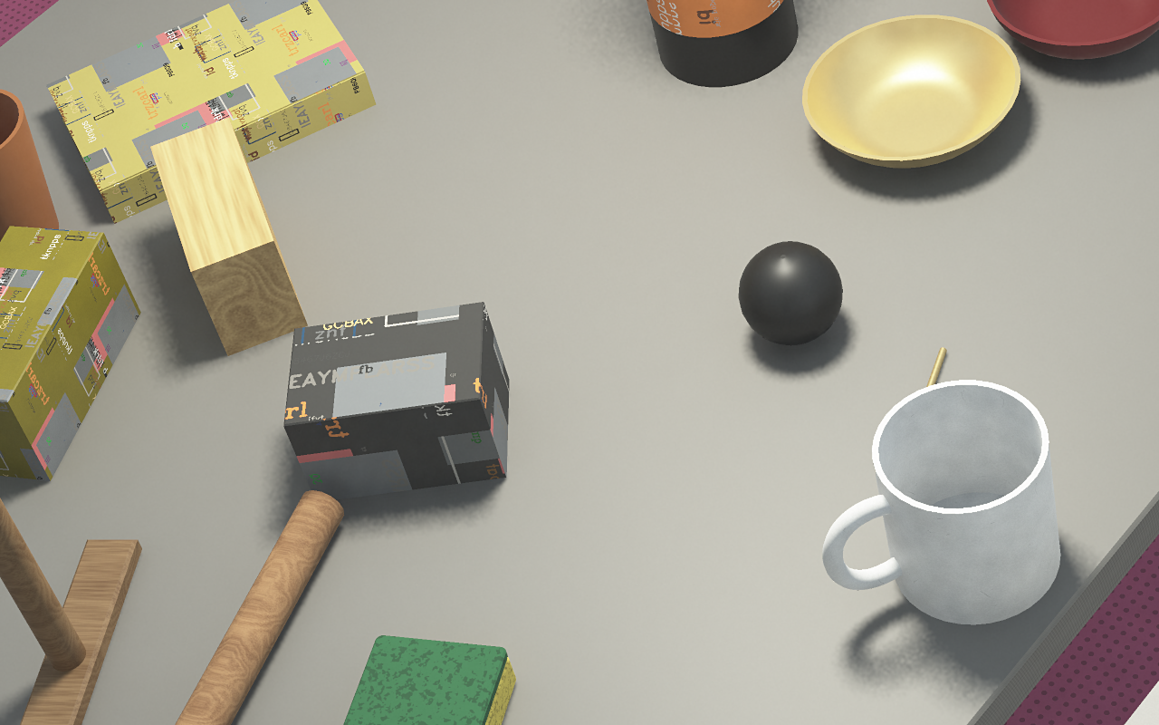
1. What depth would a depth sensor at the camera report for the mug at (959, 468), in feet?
4.2ft
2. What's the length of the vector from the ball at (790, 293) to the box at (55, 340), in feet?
1.4ft
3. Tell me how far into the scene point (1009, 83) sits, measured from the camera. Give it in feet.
4.9ft
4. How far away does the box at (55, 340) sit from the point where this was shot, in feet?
4.7ft
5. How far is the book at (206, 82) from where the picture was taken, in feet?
5.3ft
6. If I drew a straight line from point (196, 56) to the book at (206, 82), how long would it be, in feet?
0.1ft
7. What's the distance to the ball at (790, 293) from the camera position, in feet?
4.5ft
